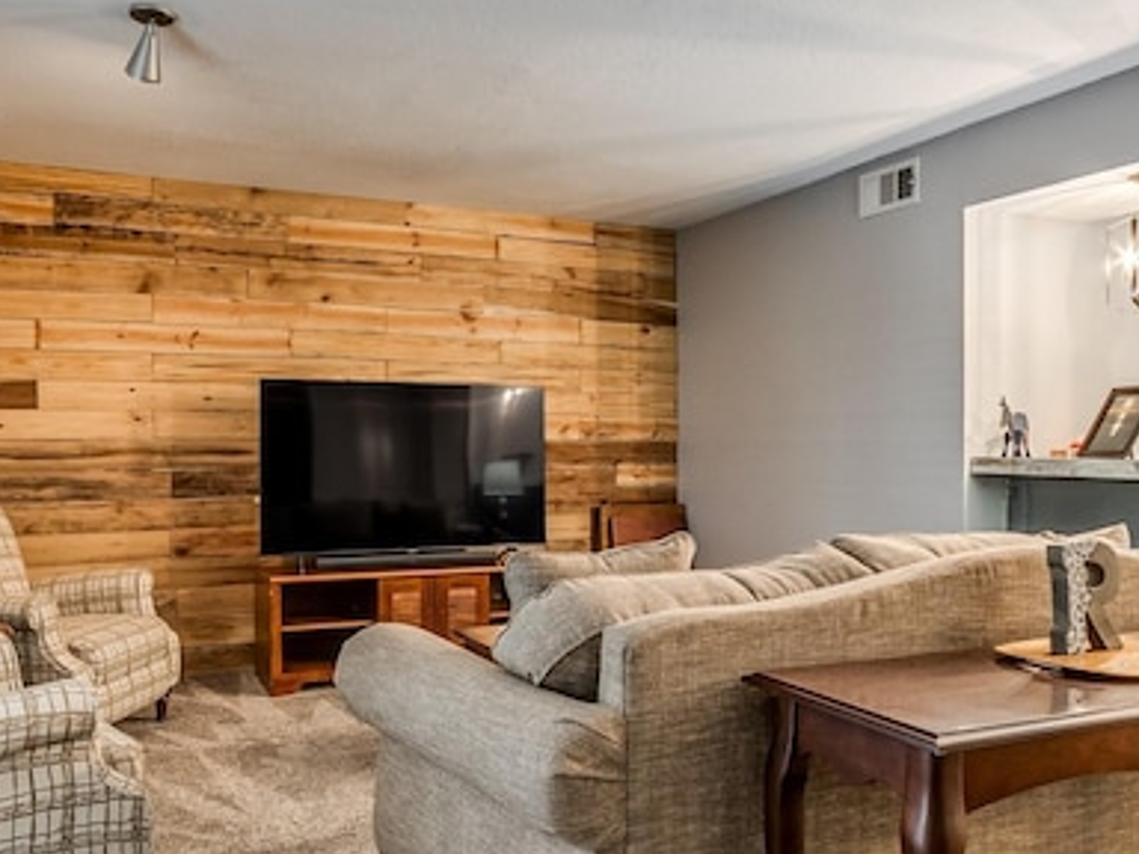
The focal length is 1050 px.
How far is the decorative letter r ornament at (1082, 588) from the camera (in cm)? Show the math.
Edge pixels: (1079, 536), (1083, 652)
True size ≈ 21.2 cm
Apparent size = √((1083 - 1079)² + (652 - 536)²) = 116 px
Distance from the camera = focal length · true size / apparent size = 1050 · 21.2 / 116 = 191.9 cm
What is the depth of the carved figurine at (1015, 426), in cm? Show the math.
Edge pixels: (1003, 395), (1006, 457)
True size ≈ 25.5 cm
Apparent size = √((1006 - 1003)² + (457 - 395)²) = 62 px
Distance from the camera = focal length · true size / apparent size = 1050 · 25.5 / 62 = 431.9 cm
